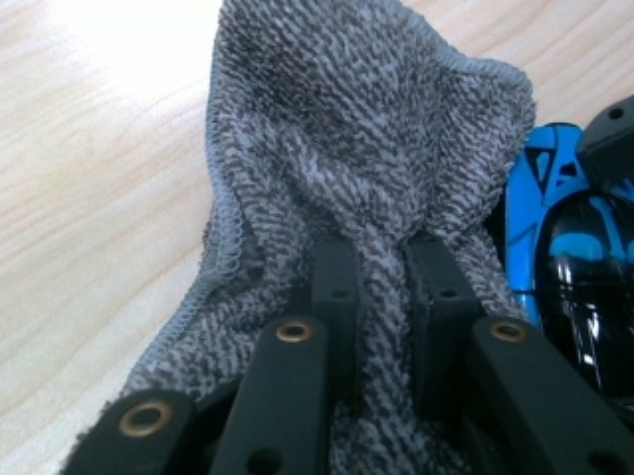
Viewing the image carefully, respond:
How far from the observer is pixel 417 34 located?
0.088m

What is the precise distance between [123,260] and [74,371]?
32 mm

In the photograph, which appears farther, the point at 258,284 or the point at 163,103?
the point at 163,103

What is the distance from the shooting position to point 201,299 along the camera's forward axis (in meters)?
0.092

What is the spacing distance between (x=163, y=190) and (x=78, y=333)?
0.156ft

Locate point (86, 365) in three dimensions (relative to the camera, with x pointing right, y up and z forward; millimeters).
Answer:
(-59, -33, 113)

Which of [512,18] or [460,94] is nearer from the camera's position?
[460,94]

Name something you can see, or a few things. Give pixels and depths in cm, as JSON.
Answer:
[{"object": "grey cloth", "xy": [361, 129], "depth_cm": 8.4}]

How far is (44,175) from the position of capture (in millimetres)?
139

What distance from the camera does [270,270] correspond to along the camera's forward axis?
9.0 centimetres

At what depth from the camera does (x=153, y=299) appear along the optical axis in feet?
0.397

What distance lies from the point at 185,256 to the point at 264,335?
67mm

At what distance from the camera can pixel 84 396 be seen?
0.359 ft

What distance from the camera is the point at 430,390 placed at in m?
0.075

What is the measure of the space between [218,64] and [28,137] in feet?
0.301

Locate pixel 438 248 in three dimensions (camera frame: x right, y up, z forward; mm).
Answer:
(24, -2, 83)

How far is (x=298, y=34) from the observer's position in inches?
3.27

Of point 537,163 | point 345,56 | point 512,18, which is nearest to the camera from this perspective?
point 345,56
